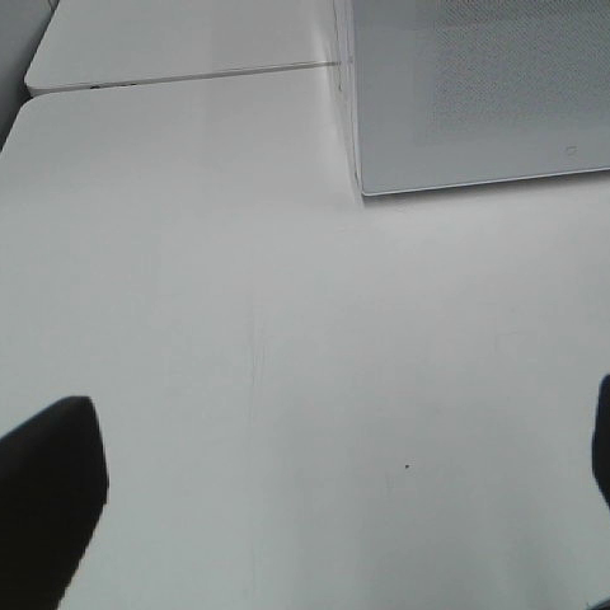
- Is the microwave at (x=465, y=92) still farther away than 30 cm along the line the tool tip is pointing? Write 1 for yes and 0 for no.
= 1
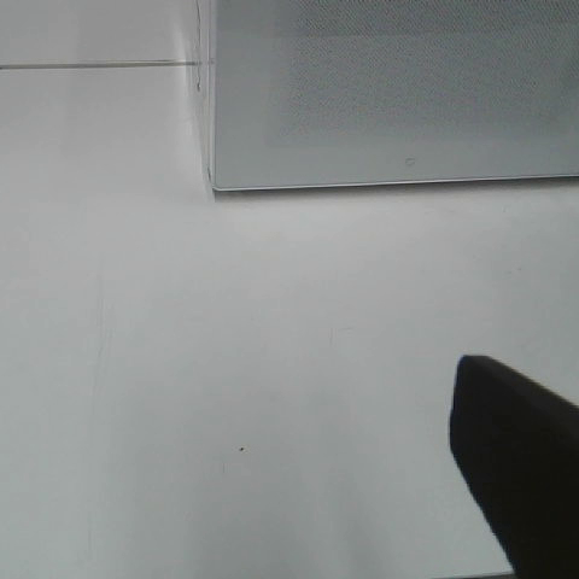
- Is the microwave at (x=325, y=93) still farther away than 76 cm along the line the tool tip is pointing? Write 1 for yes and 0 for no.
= 0
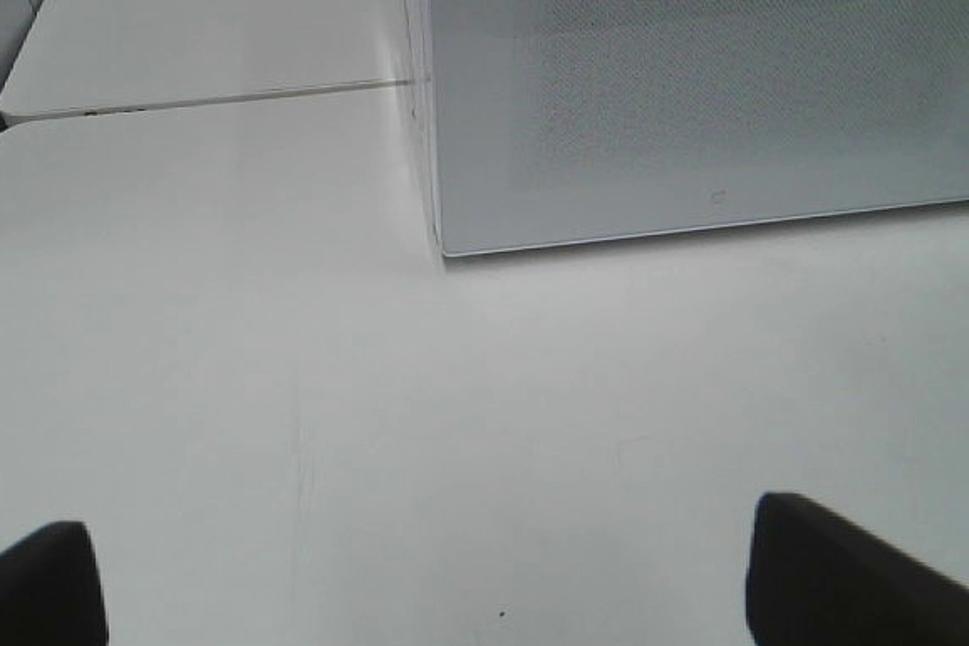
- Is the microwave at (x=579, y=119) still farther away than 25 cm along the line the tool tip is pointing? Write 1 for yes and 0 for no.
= 1
